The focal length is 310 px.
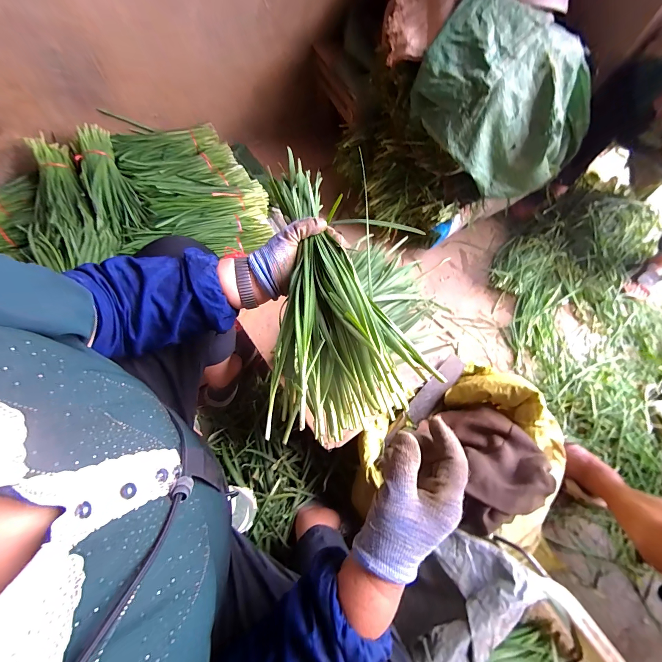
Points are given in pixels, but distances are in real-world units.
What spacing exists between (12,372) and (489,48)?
43.05 inches

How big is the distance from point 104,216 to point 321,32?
3.433 ft

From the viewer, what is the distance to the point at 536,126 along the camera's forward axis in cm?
84.6

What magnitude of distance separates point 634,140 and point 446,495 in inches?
54.45

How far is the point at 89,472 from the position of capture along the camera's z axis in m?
0.226

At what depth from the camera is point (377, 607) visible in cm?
26.0

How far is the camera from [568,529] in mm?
809

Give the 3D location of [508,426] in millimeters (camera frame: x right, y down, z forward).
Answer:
(342, 185, 594)

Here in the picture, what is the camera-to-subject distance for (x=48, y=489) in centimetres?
20.1

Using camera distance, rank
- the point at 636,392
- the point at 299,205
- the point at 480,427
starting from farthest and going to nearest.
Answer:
the point at 636,392 > the point at 480,427 > the point at 299,205

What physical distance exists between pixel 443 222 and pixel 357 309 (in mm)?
842

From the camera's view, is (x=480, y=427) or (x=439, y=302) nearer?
(x=480, y=427)

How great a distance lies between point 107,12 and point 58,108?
306mm

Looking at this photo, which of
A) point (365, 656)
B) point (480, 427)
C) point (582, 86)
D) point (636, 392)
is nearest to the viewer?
point (365, 656)

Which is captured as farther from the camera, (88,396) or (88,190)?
(88,190)

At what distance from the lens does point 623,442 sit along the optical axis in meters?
0.883

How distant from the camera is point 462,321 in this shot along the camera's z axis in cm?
105.4

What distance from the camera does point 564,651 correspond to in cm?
45.8

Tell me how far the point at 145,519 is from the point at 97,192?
1021 mm

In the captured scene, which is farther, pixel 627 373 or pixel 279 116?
pixel 279 116

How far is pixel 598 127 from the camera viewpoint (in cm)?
106.8

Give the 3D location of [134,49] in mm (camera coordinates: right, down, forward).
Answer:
(-619, -886, 971)

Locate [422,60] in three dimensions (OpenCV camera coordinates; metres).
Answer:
(0.243, -0.720, 0.822)
